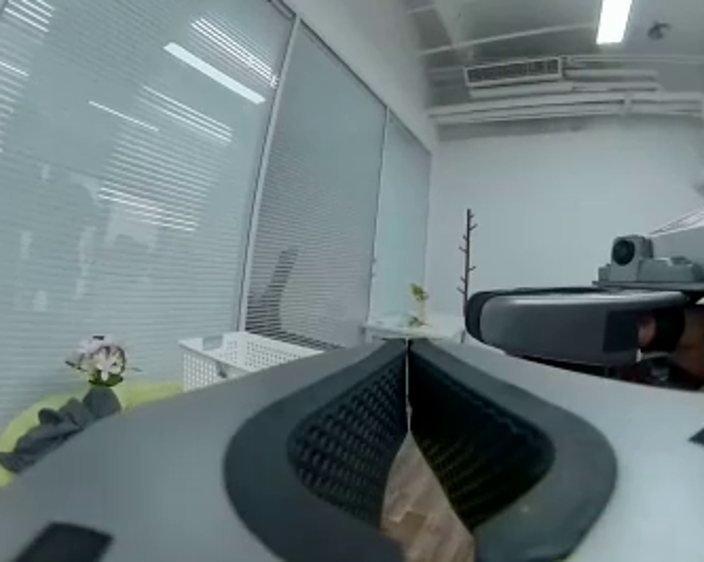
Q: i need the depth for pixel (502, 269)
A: About 2710 millimetres.
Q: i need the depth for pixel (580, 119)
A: About 2325 millimetres.
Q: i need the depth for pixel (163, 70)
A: About 869 millimetres.
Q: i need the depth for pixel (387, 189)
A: About 2237 millimetres.
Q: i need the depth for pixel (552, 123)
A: About 2458 millimetres.
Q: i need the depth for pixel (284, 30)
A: About 1214 millimetres.
